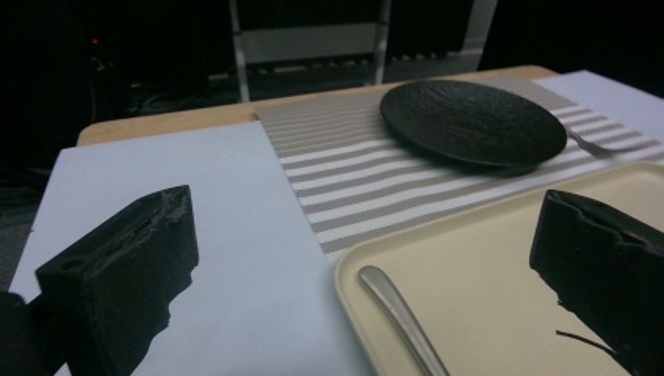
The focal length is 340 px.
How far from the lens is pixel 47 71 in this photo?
1057mm

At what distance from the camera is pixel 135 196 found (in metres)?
0.300

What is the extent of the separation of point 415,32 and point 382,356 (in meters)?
2.564

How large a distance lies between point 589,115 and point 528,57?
1008mm

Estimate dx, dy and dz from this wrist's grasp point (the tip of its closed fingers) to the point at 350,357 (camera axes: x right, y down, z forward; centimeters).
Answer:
(0.1, 9.1, 8.4)

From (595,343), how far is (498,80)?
0.470 meters

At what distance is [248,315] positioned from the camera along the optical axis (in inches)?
8.49

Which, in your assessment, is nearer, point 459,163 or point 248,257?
point 248,257

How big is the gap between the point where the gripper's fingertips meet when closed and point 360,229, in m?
0.167

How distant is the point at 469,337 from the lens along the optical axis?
0.206 metres

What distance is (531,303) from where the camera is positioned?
0.743 feet

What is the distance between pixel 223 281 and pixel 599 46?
1.309 metres

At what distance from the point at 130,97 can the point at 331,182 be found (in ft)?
6.218

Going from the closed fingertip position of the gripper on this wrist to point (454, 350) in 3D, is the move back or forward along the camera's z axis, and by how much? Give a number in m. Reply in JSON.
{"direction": "forward", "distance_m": 0.086}

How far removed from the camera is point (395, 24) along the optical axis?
2.293m

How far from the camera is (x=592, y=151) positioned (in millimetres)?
387

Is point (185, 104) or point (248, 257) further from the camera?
point (185, 104)

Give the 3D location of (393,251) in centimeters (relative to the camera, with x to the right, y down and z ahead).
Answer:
(4.6, 4.7, 25.6)

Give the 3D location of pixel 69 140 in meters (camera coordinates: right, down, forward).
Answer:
(-0.918, -0.169, 1.179)

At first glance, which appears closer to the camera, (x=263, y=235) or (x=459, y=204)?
(x=263, y=235)

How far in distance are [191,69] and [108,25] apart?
16.72 inches

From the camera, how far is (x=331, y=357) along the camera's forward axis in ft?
0.645

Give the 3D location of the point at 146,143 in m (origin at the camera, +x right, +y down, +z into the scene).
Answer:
(-0.203, -0.049, 0.369)

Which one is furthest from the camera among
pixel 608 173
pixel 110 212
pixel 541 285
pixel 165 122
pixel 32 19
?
pixel 32 19

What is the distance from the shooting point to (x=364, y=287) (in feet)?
0.750

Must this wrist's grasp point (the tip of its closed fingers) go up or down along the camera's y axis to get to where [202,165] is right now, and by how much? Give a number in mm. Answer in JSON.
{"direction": "up", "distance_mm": 31}

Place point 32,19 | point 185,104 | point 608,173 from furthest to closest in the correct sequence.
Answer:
point 185,104 → point 32,19 → point 608,173
